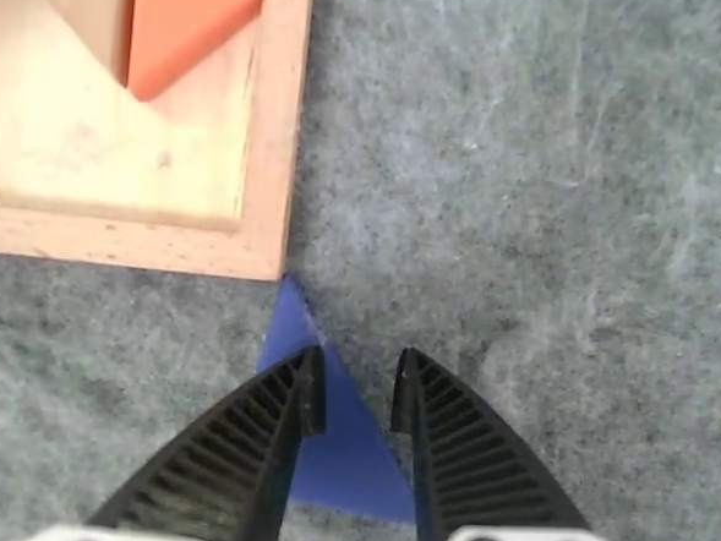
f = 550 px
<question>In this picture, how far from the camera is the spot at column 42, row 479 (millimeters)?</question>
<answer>about 130 millimeters</answer>
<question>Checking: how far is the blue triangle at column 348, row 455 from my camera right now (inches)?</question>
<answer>about 5.1 inches</answer>
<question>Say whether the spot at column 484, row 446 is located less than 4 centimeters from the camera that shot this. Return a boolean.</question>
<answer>false</answer>
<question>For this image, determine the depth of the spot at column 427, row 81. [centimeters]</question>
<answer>about 13.6 centimeters</answer>
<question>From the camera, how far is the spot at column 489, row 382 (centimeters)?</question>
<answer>about 13.9 centimeters</answer>
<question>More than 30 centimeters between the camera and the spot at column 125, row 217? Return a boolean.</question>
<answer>false</answer>
